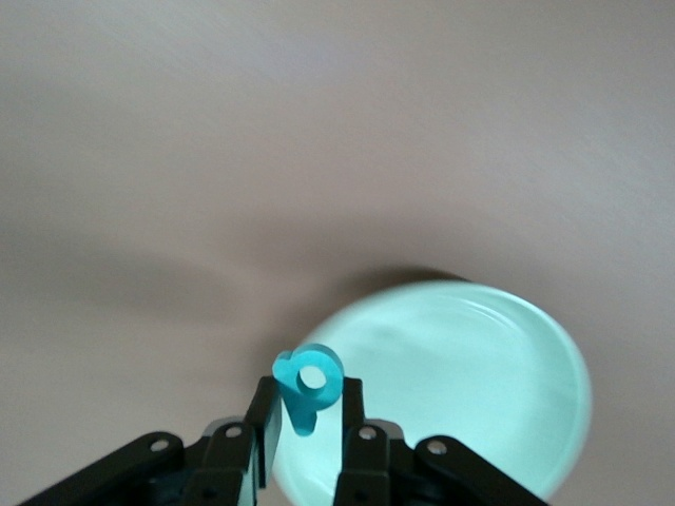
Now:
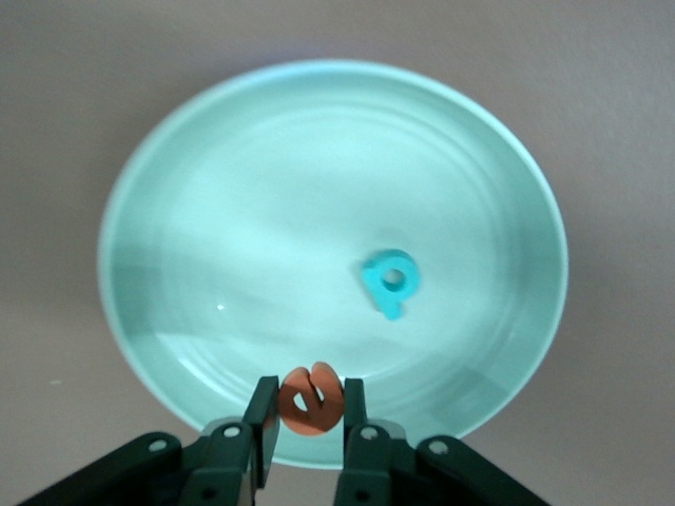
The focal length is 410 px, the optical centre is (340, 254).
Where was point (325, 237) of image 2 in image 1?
[417, 376]
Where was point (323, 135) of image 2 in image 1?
[421, 313]
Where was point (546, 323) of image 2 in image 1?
[573, 428]
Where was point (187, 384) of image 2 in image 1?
[311, 491]
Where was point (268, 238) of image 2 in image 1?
[377, 379]
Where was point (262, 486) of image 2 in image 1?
on the gripper
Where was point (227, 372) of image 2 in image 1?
hidden
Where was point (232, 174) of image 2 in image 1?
[358, 340]
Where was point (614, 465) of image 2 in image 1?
out of view
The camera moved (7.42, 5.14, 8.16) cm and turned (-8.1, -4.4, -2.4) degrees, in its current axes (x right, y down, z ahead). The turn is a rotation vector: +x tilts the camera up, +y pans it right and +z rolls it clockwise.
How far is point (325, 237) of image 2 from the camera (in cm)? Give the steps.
Match in image 1: (417, 376)
Lens distortion: small
Without the rotation = (417, 376) rotated by (8.1, 4.4, 2.4) degrees = (443, 320)
Shift in x = 443 − 325 = 118 px
Pixels from centre = 443 − 340 = 103 px
Depth = (focal length × move right − pixels from centre × move ahead) / shift = (410 × 7.42 − 103 × 8.16) / 118 = (3042.2 − 840.48) / 118 = 2201.72 / 118 = 18.7 cm
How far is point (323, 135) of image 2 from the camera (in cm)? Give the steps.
Match in image 1: (421, 313)
Lens distortion: small
Without the rotation = (421, 313) rotated by (8.1, 4.4, 2.4) degrees = (452, 259)
Shift in x = 452 − 323 = 129 px
Pixels from centre = 452 − 340 = 112 px
Depth = (focal length × move right − pixels from centre × move ahead) / shift = (410 × 7.42 − 112 × 8.16) / 129 = (3042.2 − 913.92) / 129 = 2128.28 / 129 = 16.5 cm
